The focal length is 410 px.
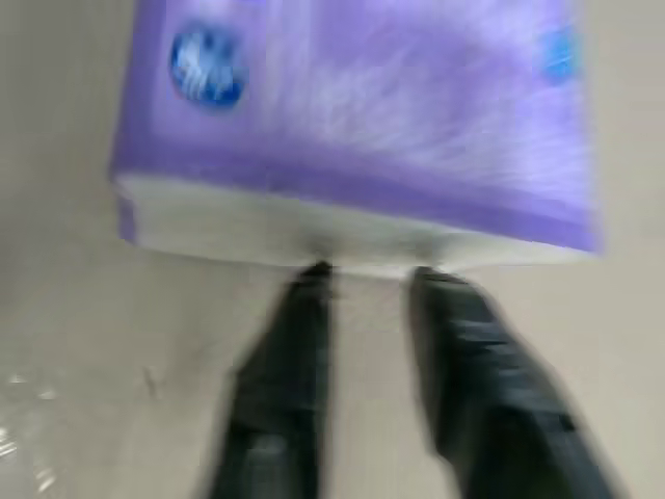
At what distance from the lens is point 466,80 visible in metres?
0.073

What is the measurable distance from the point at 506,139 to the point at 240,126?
0.048m

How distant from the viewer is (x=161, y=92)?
58 mm

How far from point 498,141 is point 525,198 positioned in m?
0.011

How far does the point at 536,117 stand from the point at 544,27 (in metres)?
0.023

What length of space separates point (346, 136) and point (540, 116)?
39 millimetres

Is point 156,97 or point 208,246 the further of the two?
point 208,246

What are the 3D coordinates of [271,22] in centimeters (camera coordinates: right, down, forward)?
(-0.9, -3.5, 6.3)

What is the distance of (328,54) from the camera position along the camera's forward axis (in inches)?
2.52

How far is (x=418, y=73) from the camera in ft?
0.227

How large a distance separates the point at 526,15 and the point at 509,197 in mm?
43

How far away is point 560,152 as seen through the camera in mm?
80

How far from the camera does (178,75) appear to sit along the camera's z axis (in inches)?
2.30

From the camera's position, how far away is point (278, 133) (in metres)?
0.070

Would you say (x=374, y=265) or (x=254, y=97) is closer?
(x=254, y=97)

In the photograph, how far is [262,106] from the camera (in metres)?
0.063

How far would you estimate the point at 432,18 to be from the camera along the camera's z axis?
0.078 metres

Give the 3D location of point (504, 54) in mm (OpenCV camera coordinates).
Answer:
(33, -36, 76)

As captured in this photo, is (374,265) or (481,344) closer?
(481,344)

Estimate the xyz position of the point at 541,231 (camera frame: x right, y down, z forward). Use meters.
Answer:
(0.039, -0.003, 0.075)
